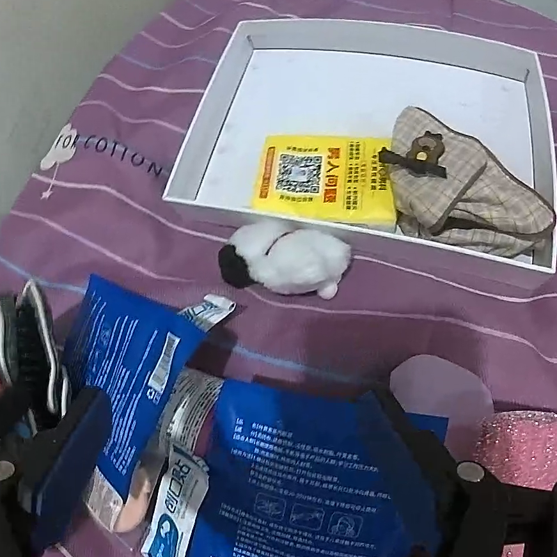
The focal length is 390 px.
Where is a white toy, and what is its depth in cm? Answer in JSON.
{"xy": [286, 256], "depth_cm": 22.0}
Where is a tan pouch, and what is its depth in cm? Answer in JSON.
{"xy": [469, 196], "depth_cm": 19.0}
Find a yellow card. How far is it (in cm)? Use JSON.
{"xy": [318, 173], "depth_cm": 25.7}
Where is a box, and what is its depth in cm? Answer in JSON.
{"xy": [200, 138], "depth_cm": 29.7}
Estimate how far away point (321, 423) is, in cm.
14.7
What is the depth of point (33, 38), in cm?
39.4
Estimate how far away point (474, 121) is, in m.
0.240
